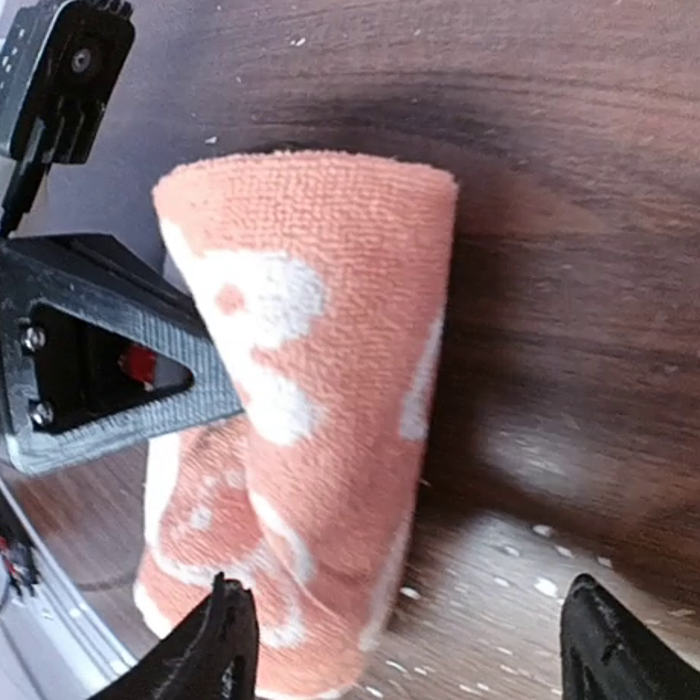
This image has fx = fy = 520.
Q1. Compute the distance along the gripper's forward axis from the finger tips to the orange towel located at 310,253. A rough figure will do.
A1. Something like 2 cm.

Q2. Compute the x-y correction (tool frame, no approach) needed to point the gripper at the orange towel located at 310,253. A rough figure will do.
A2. Correction is 2 cm to the left and 6 cm up.

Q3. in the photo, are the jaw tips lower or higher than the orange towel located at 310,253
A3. The jaw tips are lower in the photo.

